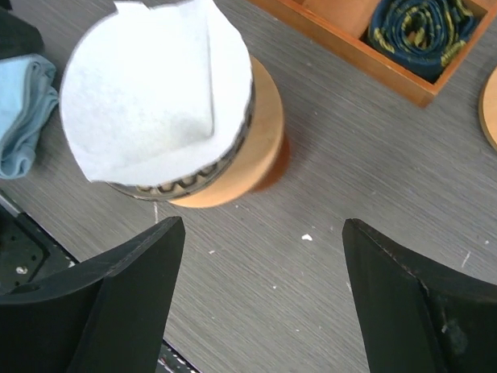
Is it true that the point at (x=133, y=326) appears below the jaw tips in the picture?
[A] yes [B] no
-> [A] yes
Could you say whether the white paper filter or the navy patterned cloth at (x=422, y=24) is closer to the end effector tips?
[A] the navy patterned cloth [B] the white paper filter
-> [B] the white paper filter
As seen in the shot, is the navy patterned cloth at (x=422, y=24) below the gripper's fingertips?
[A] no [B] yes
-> [A] no
